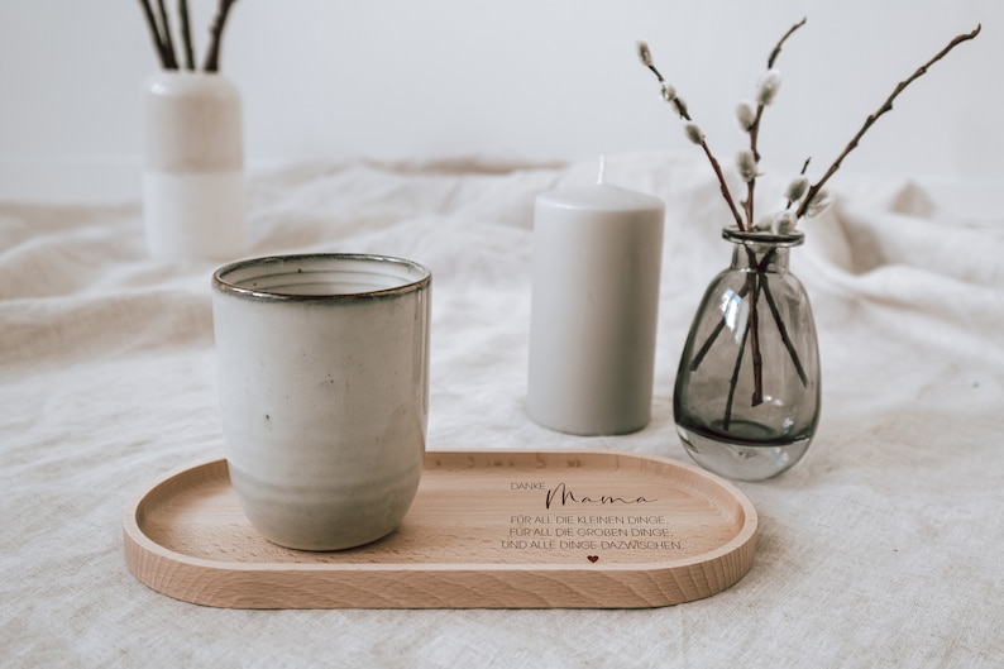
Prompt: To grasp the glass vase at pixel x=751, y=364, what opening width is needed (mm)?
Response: 61mm

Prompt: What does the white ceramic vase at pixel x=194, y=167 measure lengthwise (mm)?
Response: 128mm

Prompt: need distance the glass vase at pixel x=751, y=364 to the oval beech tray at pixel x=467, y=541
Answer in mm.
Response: 159mm

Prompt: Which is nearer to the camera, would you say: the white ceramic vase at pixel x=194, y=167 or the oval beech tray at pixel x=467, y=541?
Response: the oval beech tray

